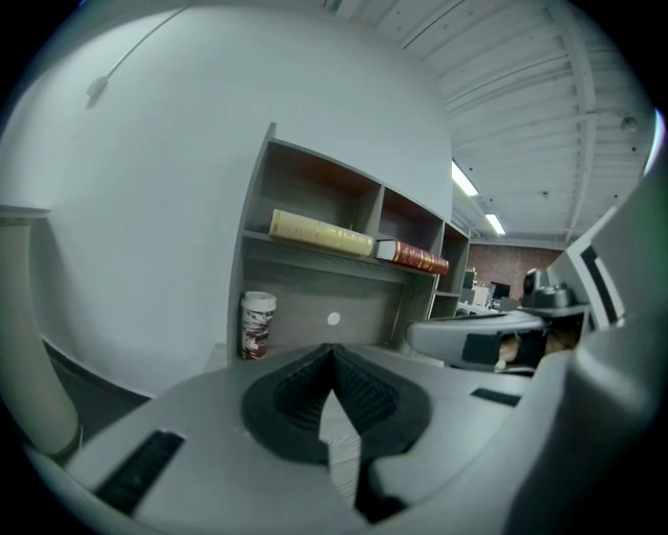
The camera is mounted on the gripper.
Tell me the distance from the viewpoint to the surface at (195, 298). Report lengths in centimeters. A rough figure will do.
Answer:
Somewhere near 36 centimeters.
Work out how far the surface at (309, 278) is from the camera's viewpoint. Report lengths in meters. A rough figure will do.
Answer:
0.49 meters, roughly.
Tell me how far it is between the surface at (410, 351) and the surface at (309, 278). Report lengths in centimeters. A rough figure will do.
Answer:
About 48 centimeters.
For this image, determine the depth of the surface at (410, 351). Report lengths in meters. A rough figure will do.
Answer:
About 0.54 meters.
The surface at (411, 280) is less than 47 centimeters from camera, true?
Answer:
no
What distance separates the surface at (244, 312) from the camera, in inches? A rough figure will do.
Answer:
About 14 inches.
